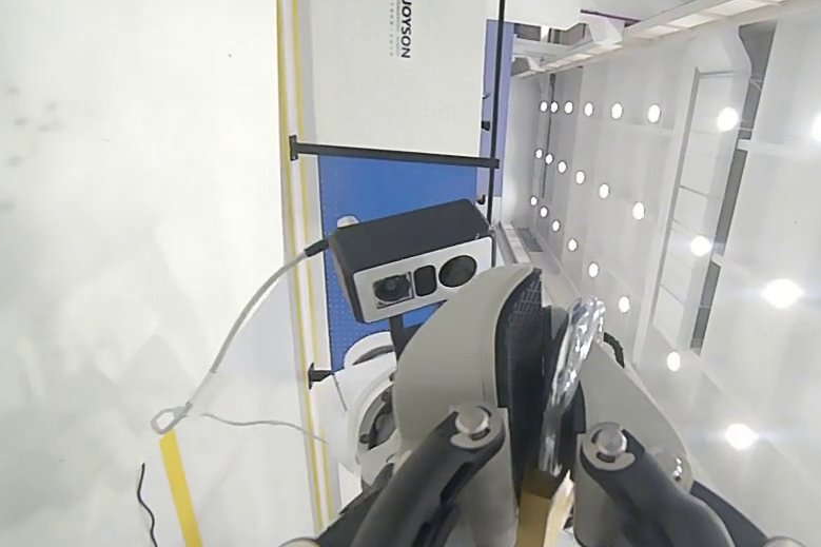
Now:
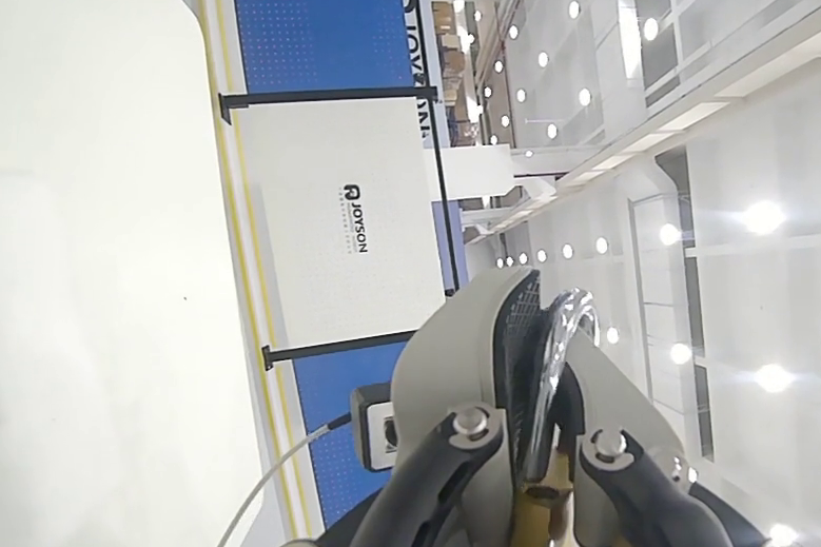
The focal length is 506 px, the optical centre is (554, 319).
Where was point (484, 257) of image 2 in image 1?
[528, 97]
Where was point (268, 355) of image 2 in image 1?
[294, 145]
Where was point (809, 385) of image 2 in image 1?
[815, 308]
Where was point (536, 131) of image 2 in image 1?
out of view
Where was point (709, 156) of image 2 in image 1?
[798, 41]
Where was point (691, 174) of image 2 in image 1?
[772, 57]
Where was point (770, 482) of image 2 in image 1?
[746, 387]
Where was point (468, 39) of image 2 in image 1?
out of view
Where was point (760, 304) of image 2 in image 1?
[796, 216]
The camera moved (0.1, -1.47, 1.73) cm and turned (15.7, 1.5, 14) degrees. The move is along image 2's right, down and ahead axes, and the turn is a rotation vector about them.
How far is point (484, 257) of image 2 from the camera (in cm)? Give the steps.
In image 1: (528, 97)
Lens distortion: small
Without the rotation = (528, 97) rotated by (-15.7, -1.5, -14) degrees = (484, 260)
Parallax in y = 260 − 257 = 3 px, too small to triangulate
Estimated depth ≈ 1449.6 cm
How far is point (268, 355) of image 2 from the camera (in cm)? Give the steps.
In image 1: (294, 145)
Lens distortion: small
Without the rotation = (294, 145) rotated by (-15.7, -1.5, -14) degrees = (270, 354)
Parallax in x = 270 − 268 = 2 px, too small to triangulate
Estimated depth ≈ 277.5 cm
